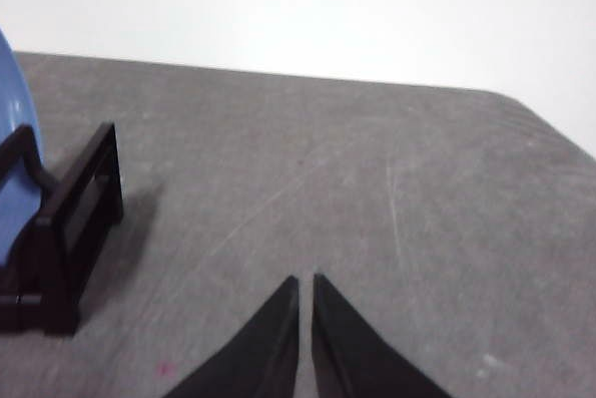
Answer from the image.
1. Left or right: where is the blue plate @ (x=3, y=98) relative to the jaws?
left
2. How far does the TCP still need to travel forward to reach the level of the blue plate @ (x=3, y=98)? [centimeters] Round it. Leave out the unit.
22
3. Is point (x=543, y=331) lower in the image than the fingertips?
yes
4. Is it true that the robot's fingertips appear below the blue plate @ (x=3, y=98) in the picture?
yes
